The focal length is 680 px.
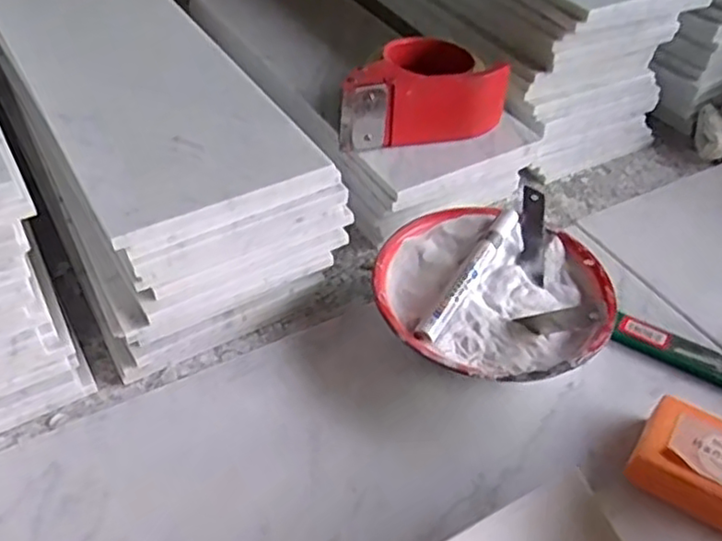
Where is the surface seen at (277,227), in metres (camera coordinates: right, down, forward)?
(-0.057, -0.029, 0.463)

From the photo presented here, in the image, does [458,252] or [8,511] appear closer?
[8,511]

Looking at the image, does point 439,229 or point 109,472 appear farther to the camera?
point 439,229

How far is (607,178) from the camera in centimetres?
67.9

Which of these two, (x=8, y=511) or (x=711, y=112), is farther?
(x=711, y=112)

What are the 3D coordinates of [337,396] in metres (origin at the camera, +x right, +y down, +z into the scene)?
(-0.017, 0.089, 0.478)

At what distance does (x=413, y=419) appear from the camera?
469mm

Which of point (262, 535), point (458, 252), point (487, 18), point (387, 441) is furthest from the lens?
point (487, 18)

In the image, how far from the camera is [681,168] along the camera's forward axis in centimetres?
69.8

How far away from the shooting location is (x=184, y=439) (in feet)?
1.446

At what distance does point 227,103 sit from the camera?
51.4 centimetres

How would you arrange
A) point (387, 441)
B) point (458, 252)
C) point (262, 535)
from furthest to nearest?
point (458, 252) → point (387, 441) → point (262, 535)

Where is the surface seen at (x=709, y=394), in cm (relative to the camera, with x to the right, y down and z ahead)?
(24.8, 8.8, 48.3)

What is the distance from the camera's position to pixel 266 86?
0.668 meters

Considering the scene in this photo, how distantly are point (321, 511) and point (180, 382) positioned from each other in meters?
0.139

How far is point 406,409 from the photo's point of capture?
1.555ft

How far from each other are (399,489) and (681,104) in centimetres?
53.3

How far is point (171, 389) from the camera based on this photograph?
18.67 inches

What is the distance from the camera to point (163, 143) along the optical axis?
0.473 m

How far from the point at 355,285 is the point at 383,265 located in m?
0.070

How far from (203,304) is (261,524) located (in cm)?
14.6

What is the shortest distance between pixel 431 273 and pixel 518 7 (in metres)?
0.276

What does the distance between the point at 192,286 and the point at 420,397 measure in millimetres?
176
